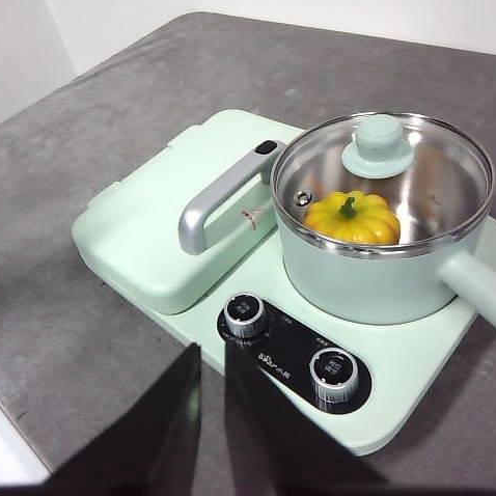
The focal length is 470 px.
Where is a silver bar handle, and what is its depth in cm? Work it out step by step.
Pixel: (258, 161)
Edges: (181, 243), (278, 141)
Apparent span = √((278 - 181)² + (243 - 141)²) = 141 px
True span ≈ 13.1 cm
Depth = focal length × true span / apparent span = 470 × 13.1 / 141 = 43.7 cm
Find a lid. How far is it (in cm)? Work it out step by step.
Pixel: (392, 148)
Edges: (383, 113), (383, 254)
Apparent span = 254 - 113 = 141 px
True span ≈ 10.1 cm
Depth = focal length × true span / apparent span = 470 × 10.1 / 141 = 33.7 cm
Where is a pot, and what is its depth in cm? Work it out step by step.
Pixel: (434, 174)
Edges: (350, 319), (393, 113)
Apparent span = √((393 - 350)² + (319 - 113)²) = 210 px
True span ≈ 15.5 cm
Depth = focal length × true span / apparent span = 470 × 15.5 / 210 = 34.7 cm
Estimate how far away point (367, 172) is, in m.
0.331
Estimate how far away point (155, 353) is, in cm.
45.4
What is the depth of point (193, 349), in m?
0.119
